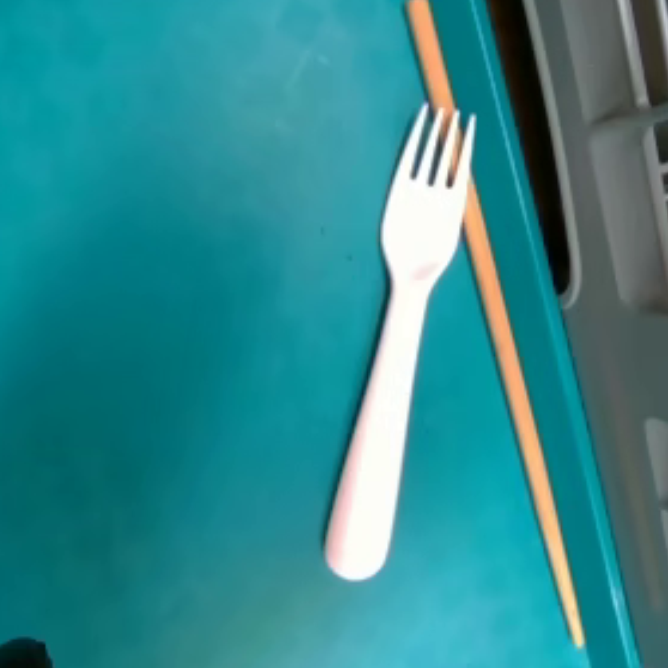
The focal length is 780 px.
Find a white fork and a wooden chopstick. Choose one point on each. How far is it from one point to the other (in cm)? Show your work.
White fork: pixel (424, 202), depth ≈ 25.3 cm
Wooden chopstick: pixel (420, 17), depth ≈ 24.2 cm
Gap in the image plane ≈ 5.5 cm
Depth gap = 25.3 - 24.2 = 1.1 cm
Distance = √(gap in the image plane² + depth gap²) = √(5.5² + 1.1²) = 5.6 cm
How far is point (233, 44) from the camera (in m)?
0.235
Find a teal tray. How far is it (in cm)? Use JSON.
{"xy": [27, 178], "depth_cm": 22.9}
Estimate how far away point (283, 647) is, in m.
0.280
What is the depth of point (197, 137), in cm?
23.8
